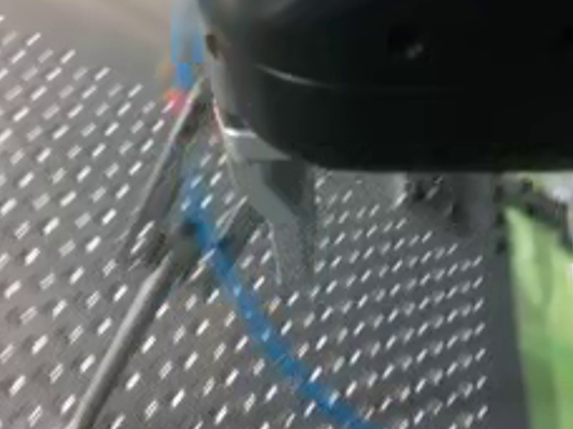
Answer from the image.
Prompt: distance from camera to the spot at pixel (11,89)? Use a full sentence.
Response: The distance from the camera to the spot at pixel (11,89) is 41.9 centimetres.

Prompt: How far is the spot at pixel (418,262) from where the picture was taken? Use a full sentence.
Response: From the viewpoint of this photo, the spot at pixel (418,262) is 46.8 centimetres away.

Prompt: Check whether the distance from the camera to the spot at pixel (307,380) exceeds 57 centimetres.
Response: No

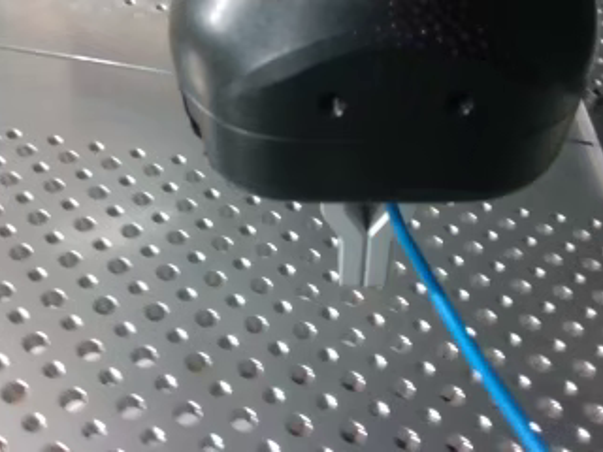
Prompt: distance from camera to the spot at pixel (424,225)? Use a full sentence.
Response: The distance from the camera to the spot at pixel (424,225) is 28.4 centimetres.

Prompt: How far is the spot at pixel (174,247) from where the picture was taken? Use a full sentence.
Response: From the viewpoint of this photo, the spot at pixel (174,247) is 25.5 centimetres away.

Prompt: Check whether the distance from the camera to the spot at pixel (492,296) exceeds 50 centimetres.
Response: No

